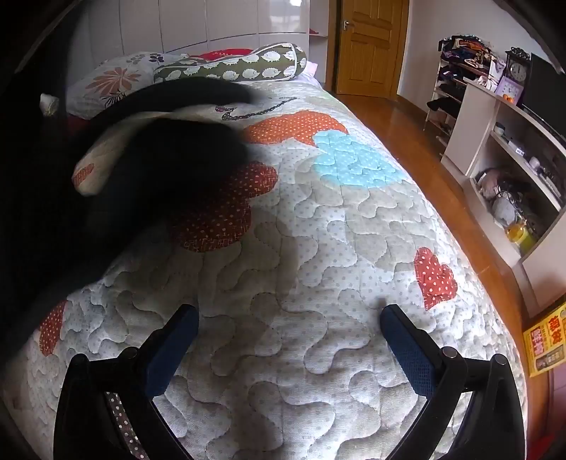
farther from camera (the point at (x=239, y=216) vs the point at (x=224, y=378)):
the point at (x=239, y=216)
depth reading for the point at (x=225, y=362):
8.9 cm
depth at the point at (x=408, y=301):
10.8 cm
